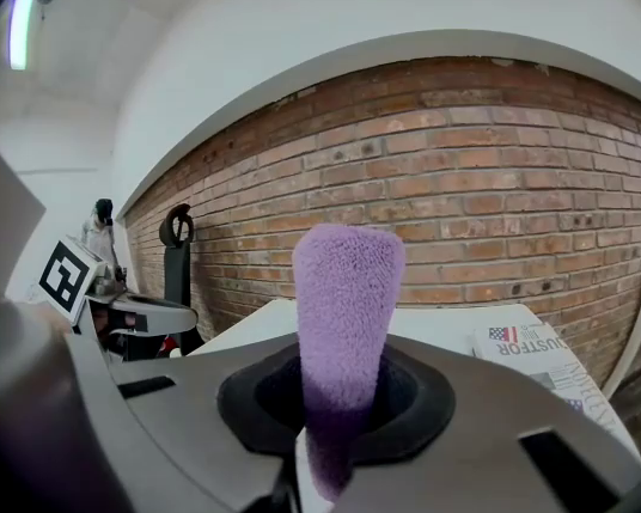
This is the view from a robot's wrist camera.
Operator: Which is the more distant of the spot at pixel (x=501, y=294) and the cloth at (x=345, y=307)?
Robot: spot at pixel (x=501, y=294)
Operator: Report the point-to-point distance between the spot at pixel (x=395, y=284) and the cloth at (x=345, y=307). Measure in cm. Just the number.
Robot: 2.0
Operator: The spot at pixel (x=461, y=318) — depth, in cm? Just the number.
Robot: 36.0
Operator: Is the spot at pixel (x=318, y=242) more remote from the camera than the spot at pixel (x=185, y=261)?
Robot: nope
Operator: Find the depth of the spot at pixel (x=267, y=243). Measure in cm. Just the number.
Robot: 64.3
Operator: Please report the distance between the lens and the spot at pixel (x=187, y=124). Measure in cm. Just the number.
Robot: 53.7
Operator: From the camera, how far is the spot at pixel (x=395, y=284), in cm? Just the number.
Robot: 6.3
